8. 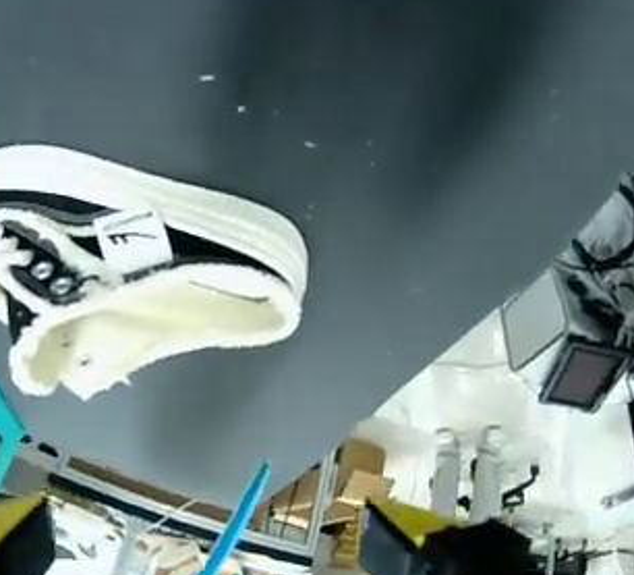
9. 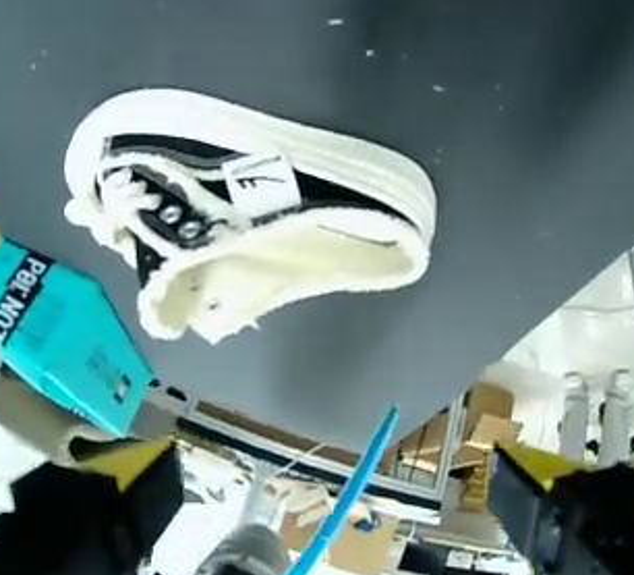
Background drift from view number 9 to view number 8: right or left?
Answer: Left
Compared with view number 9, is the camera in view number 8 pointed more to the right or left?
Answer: Right
